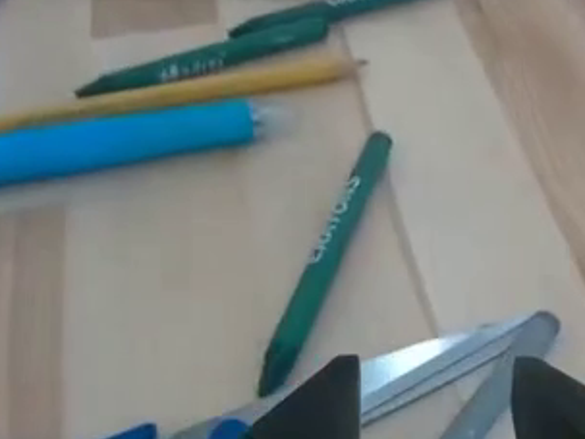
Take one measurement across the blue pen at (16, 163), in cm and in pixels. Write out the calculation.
True span ≈ 1.4 cm
Endpoints: (12, 133), (19, 182)
Apparent span = √((19 - 12)² + (182 - 133)²) = 49 px
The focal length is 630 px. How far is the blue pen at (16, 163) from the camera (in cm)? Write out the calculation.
Depth = focal length × true span / apparent span = 630 × 1.4 / 49 = 18.0 cm
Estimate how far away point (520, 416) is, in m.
0.100
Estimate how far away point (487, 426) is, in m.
0.149
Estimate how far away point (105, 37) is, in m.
0.225
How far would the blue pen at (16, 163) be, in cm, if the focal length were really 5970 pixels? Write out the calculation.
Depth = focal length × true span / apparent span = 5970 × 1.4 / 49 = 170.6 cm
